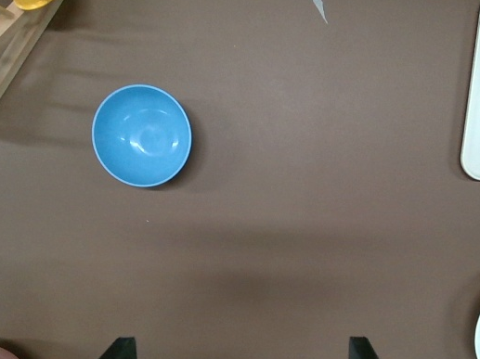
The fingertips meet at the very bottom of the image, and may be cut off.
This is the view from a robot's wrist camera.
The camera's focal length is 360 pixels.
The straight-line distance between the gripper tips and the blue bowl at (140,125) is 16.8 inches.
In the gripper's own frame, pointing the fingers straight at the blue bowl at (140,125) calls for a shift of 6.7 inches to the left and 5.9 inches up.
